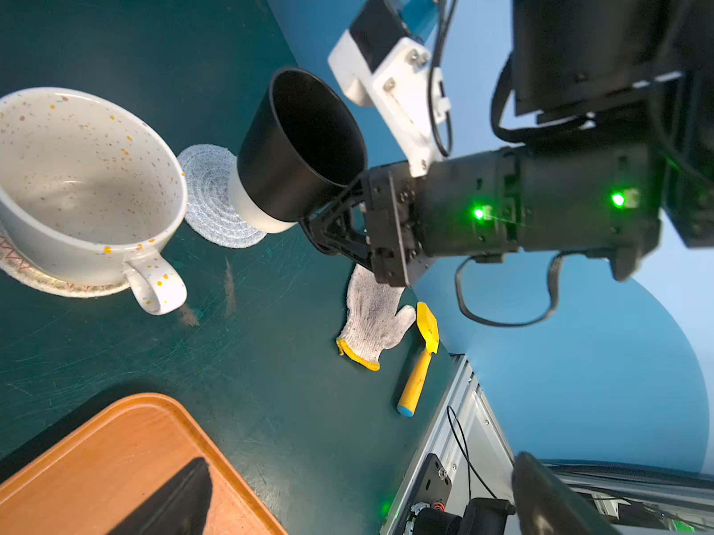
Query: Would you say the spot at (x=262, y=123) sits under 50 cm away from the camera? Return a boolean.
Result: true
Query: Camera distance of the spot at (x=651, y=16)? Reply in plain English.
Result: From the look of it, the spot at (x=651, y=16) is 11.6 cm from the camera.
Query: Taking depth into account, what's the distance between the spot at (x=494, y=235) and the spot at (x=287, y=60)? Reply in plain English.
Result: Going straight from the spot at (x=494, y=235) to the spot at (x=287, y=60) covers 44.2 cm.
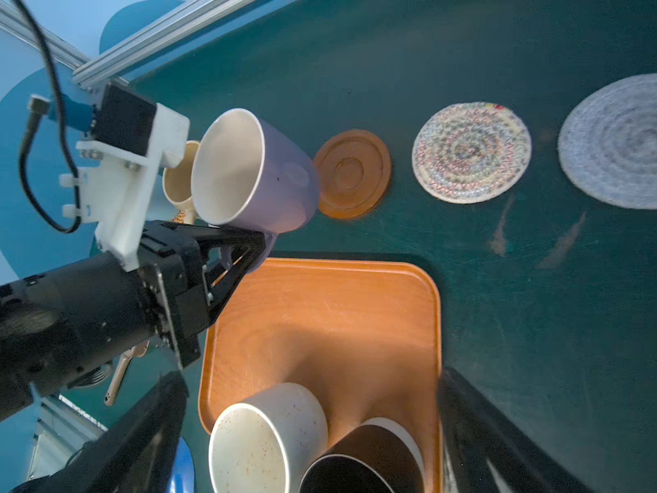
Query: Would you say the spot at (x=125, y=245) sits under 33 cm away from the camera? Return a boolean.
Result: true
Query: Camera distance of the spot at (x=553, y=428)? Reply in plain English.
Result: From the look of it, the spot at (x=553, y=428) is 24.9 cm from the camera.
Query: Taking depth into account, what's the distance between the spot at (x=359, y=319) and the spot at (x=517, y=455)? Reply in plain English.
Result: Going straight from the spot at (x=359, y=319) to the spot at (x=517, y=455) covers 25.6 cm.
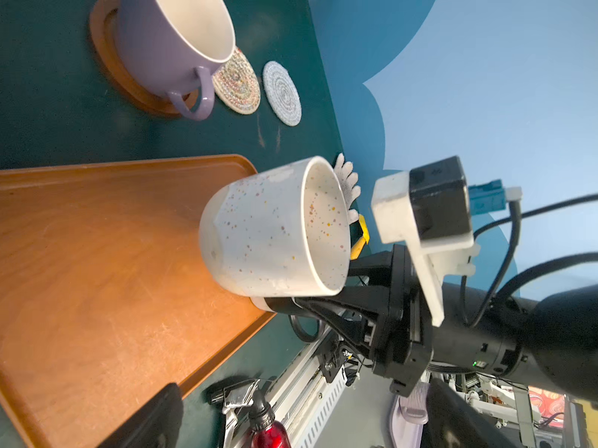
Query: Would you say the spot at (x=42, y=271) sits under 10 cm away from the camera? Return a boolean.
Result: false
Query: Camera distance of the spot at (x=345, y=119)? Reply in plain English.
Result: From the look of it, the spot at (x=345, y=119) is 71.4 cm from the camera.
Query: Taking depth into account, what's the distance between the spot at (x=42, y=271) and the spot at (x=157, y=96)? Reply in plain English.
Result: Going straight from the spot at (x=42, y=271) to the spot at (x=157, y=96) covers 19.5 cm.
